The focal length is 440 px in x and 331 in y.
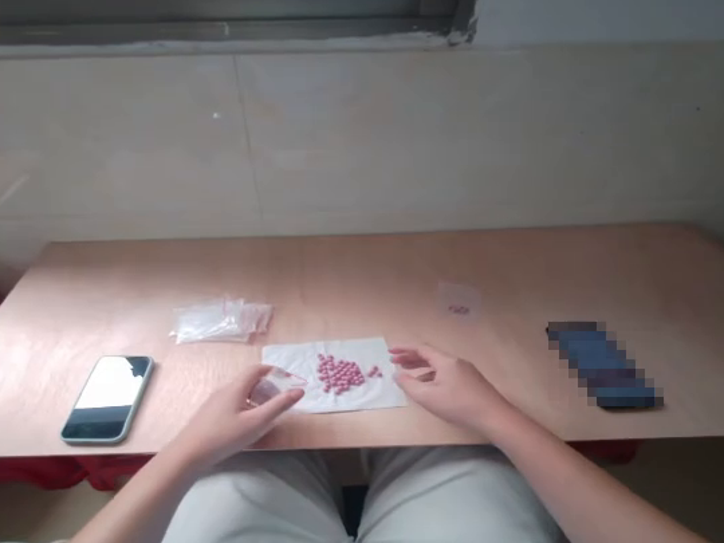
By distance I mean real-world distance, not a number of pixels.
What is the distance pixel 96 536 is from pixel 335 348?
1.208 ft

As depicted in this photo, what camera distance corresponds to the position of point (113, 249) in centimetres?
77.7

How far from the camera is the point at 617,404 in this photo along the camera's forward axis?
0.538 metres

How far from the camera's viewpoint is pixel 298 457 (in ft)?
1.703

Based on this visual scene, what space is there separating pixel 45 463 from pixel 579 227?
1.256 metres

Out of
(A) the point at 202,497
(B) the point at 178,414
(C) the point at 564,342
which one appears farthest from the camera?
(C) the point at 564,342

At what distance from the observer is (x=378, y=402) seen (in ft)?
1.690

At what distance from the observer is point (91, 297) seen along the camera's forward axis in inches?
25.88

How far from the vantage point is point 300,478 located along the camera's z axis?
484 millimetres

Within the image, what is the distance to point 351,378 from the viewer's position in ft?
1.784

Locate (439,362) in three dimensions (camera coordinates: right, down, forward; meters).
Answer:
(0.079, 0.126, 0.449)

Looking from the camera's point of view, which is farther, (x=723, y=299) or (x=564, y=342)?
(x=723, y=299)

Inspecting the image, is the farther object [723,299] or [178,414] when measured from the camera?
[723,299]

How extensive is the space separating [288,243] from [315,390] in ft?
1.290

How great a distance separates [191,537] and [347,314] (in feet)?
1.334

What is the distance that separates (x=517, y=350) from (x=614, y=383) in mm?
123

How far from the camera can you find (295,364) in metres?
0.555

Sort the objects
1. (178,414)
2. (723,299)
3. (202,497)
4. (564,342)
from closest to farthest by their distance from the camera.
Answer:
(202,497) → (178,414) → (564,342) → (723,299)

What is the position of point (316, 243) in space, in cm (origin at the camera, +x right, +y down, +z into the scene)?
(-8.6, -6.5, 80.2)

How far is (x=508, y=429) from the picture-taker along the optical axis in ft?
1.256

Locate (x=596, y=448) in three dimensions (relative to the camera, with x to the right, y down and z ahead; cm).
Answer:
(55.7, 56.4, 103.6)

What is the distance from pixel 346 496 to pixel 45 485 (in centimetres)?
85.8
